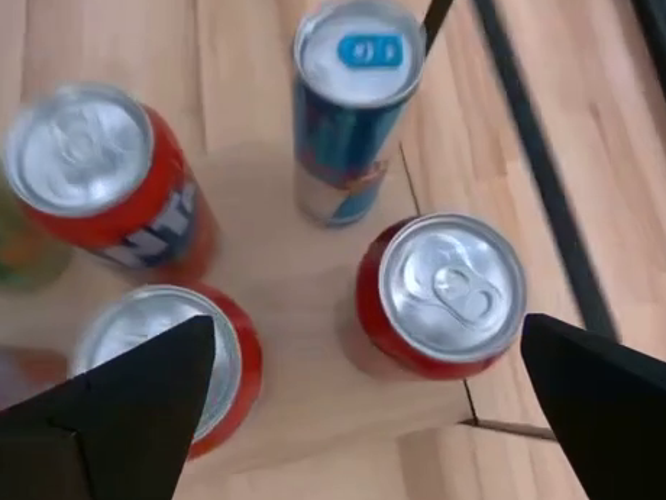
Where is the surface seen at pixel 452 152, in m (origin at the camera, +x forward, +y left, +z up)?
(0.373, -0.095, 0.077)

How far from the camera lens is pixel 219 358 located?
15.6cm

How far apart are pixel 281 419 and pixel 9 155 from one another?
18.5cm

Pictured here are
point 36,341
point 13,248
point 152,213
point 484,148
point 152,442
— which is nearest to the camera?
point 152,442

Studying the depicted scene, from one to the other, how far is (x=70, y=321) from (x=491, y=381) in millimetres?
274

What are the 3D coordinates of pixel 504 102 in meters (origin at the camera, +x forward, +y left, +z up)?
(0.390, -0.143, 0.123)

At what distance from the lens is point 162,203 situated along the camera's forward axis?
0.19m

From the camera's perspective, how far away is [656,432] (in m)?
0.07

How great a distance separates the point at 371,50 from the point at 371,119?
26 millimetres

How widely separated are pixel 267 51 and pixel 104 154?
0.815ft

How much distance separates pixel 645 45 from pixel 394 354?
0.42 metres

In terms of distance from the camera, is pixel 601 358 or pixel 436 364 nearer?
pixel 601 358

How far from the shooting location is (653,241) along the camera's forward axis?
36.6 centimetres

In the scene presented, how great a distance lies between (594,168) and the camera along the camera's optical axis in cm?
38.0

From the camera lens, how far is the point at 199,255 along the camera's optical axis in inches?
9.96

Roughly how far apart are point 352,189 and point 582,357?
0.17 m

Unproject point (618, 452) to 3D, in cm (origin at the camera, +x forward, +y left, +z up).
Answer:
(7.7, -4.7, -3.3)

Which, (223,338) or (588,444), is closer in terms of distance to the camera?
(588,444)

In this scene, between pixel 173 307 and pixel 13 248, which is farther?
pixel 13 248

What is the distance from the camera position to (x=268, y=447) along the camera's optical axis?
26.1 centimetres

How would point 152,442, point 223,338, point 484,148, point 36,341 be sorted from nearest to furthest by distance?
point 152,442 → point 223,338 → point 36,341 → point 484,148

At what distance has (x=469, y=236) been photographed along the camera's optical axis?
174 millimetres

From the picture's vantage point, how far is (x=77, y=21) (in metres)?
0.38
